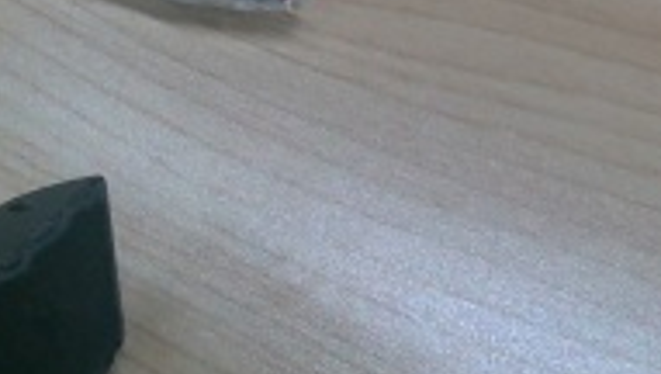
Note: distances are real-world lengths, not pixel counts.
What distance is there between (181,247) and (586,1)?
76 millimetres

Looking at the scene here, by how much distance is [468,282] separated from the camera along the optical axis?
10.3 cm

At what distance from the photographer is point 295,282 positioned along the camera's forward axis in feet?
0.344

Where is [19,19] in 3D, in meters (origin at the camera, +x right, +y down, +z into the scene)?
(-0.051, -0.028, 0.128)

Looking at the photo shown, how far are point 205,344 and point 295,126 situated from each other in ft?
0.114

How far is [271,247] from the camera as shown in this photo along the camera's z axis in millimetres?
107

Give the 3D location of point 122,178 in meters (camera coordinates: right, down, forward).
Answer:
(-0.030, -0.001, 0.114)

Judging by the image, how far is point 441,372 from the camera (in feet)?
0.324

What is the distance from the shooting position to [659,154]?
109 millimetres

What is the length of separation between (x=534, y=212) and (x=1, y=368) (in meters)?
0.071

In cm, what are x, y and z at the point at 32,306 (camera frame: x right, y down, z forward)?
(-2.7, 1.1, 7.1)

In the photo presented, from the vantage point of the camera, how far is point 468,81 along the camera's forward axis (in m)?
0.116

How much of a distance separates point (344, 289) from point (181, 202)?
0.027 m

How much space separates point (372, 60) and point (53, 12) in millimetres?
54

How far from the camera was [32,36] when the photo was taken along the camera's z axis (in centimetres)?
12.7

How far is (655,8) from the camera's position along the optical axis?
119 mm

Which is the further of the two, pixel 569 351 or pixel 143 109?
pixel 143 109

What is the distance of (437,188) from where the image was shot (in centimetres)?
10.9
